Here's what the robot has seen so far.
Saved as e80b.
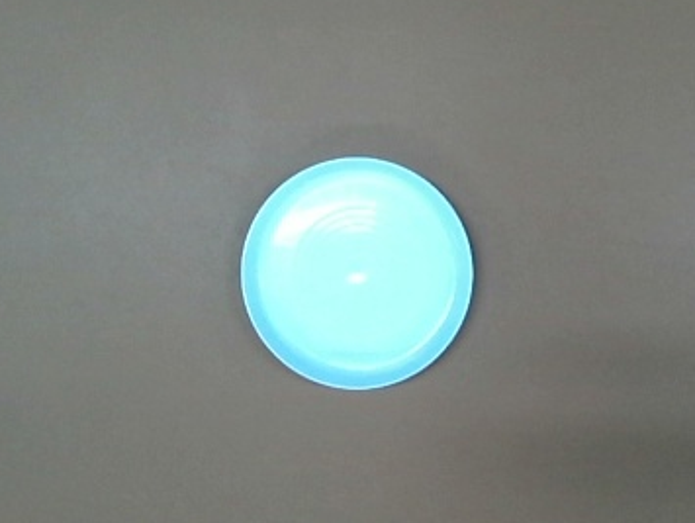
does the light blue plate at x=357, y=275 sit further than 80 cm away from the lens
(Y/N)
N
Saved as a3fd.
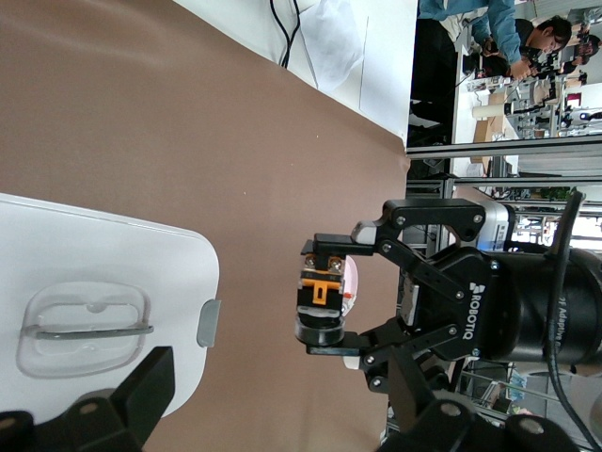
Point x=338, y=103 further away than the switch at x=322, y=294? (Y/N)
Y
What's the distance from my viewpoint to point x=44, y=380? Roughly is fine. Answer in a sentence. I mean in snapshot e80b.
The distance from the camera to point x=44, y=380 is 67 cm.
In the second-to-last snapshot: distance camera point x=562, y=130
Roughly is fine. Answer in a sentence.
The range from the camera to point x=562, y=130 is 61 cm.
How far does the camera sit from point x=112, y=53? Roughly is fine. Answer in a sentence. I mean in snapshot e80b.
From where the picture was taken, point x=112, y=53 is about 66 cm away.
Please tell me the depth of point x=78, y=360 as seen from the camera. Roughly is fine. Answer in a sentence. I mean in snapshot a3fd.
From where the picture was taken, point x=78, y=360 is about 37 cm away.
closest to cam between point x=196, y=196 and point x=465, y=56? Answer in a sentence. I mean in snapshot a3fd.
Of the two, point x=196, y=196 and point x=465, y=56, the one nearest the camera is point x=196, y=196.
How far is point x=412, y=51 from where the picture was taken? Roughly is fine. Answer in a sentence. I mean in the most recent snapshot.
The camera is separated from point x=412, y=51 by 138 cm.
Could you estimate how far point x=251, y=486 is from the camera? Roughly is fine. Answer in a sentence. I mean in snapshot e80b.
In camera coordinates, point x=251, y=486 has a depth of 64 cm.
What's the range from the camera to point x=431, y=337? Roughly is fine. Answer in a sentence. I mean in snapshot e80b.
The camera sees point x=431, y=337 at a depth of 61 cm.
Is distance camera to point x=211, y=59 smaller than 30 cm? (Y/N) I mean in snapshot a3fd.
N
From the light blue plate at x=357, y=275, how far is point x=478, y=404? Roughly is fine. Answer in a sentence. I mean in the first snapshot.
In the real scene, the light blue plate at x=357, y=275 and point x=478, y=404 are separated by 15 cm, point to point.
